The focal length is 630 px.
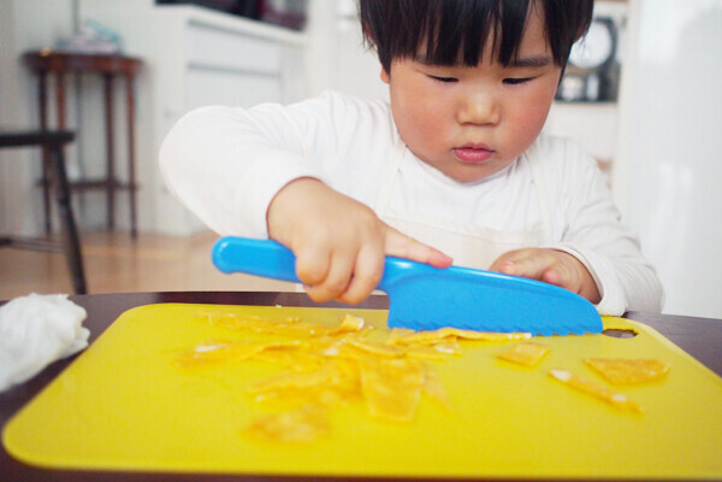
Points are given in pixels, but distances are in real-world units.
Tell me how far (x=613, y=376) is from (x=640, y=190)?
141 centimetres

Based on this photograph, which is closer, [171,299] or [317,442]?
[317,442]

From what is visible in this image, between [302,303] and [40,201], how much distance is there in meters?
2.80

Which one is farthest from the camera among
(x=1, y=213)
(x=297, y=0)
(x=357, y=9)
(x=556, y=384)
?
(x=297, y=0)

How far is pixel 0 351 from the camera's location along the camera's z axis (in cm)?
45

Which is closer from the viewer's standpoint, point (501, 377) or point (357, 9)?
point (501, 377)

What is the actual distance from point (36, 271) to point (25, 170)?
0.83 m

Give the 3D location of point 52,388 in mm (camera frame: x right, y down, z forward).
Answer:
(-214, 102, 437)

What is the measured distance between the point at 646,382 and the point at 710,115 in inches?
55.5

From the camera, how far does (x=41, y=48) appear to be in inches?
117

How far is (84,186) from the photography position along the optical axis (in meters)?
3.00

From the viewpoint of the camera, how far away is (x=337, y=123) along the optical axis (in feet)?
3.24

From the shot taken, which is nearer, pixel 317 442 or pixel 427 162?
pixel 317 442

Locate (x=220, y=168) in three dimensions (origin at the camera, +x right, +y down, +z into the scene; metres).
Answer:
(-0.15, -0.08, 0.69)

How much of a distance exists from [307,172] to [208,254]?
2.25 metres

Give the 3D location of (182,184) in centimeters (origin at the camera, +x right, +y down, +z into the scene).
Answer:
(-21, -7, 76)

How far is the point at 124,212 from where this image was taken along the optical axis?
3354 mm

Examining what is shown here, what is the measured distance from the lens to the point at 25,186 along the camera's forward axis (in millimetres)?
2957

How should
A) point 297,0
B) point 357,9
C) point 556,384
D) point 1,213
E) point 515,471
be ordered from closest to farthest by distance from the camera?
1. point 515,471
2. point 556,384
3. point 357,9
4. point 1,213
5. point 297,0

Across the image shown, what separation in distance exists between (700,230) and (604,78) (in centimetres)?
207

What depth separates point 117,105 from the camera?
322cm

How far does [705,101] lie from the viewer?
1656 millimetres

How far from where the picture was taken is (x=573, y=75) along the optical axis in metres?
3.50
